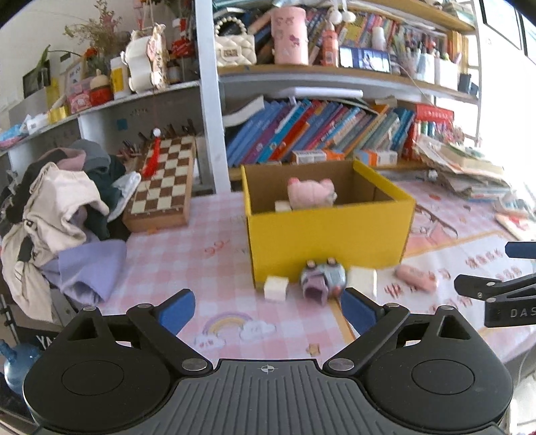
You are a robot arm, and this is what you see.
Estimate the offset from the camera to the pink plush pig in m, expressed along x right, y down, z forward.
=> [0.073, -0.066, 0.424]
Tell me the x, y and z of the purple-grey toy as seen from the camera, in m, with x right, y down, z forward.
=> [0.067, 0.062, 0.311]
